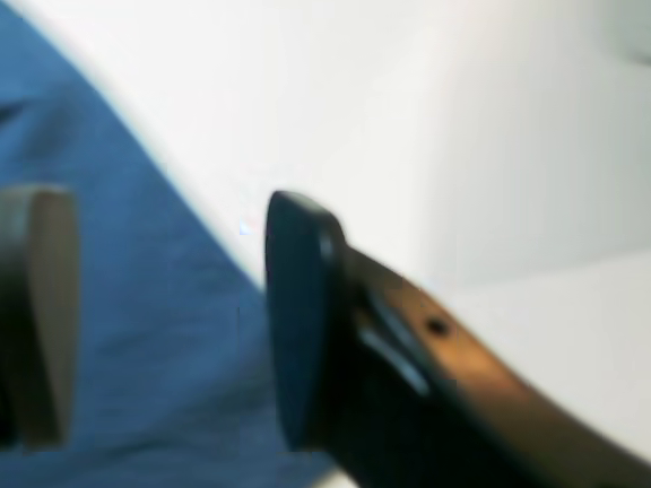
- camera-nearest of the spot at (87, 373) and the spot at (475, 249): the spot at (87, 373)
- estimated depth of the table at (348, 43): 38.2 cm
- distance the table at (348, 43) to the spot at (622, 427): 24.0 cm
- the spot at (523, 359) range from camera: 29.3 cm
